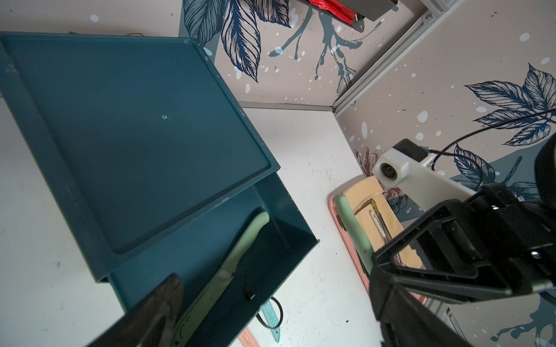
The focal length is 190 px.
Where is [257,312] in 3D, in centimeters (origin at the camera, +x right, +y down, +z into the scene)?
(-1.8, 12.0, 17.5)

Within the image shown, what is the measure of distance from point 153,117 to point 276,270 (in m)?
0.208

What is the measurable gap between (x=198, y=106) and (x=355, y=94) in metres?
0.754

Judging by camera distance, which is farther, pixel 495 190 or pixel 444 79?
pixel 444 79

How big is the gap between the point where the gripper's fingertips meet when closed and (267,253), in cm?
17.8

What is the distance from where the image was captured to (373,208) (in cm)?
68.1

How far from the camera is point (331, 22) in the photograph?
526 mm

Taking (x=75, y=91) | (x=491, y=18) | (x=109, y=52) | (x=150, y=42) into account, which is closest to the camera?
(x=75, y=91)

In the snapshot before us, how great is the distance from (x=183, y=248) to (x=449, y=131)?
773 mm

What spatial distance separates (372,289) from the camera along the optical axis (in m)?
0.094

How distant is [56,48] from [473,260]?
37.2 cm

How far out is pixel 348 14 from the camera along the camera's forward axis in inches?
12.12

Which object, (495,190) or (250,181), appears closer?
(495,190)

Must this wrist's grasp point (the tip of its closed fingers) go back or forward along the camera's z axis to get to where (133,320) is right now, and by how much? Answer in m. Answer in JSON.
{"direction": "back", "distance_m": 0.030}

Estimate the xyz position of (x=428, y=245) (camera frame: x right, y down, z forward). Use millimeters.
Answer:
(121, 57, 155)

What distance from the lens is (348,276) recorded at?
513mm

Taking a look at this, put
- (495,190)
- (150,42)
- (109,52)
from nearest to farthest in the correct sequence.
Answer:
(495,190) → (109,52) → (150,42)

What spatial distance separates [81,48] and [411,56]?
82.6 cm

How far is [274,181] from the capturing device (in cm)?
25.9

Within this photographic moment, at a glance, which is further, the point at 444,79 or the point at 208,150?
the point at 444,79

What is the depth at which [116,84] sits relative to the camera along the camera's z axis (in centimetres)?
18.7

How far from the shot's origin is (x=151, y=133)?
184 mm

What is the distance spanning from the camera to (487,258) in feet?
0.435

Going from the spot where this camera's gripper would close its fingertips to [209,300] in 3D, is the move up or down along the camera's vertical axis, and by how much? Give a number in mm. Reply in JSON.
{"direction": "down", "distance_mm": 80}

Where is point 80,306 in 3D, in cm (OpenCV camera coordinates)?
(-26.6, 17.4, 26.4)

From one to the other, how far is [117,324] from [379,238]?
699mm

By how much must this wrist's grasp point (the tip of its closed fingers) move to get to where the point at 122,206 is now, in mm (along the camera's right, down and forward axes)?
(-119, -24, 55)
